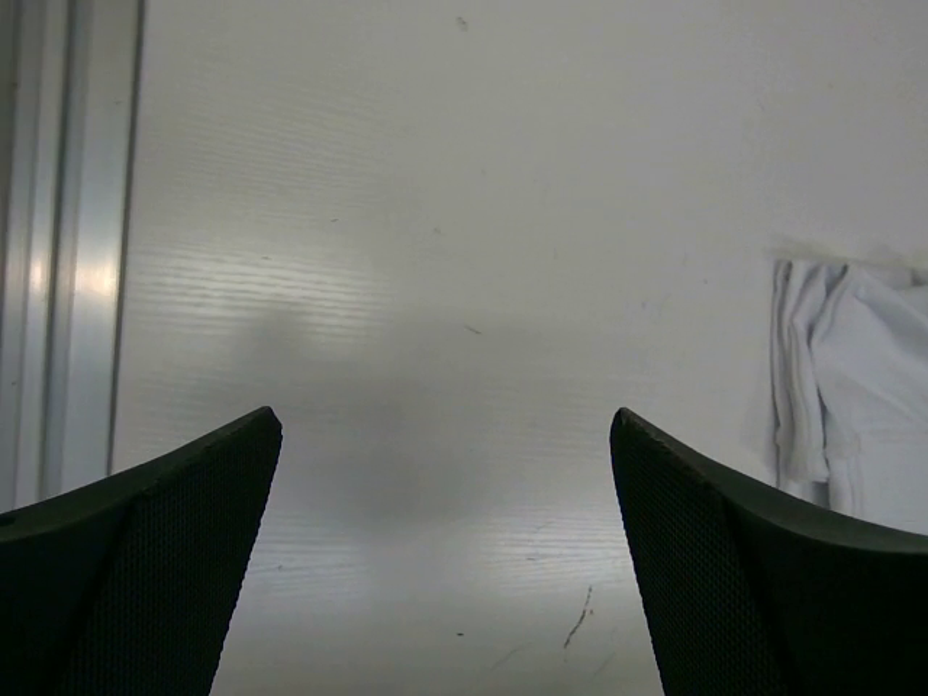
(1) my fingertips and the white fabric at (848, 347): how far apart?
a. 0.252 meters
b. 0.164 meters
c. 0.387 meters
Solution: c
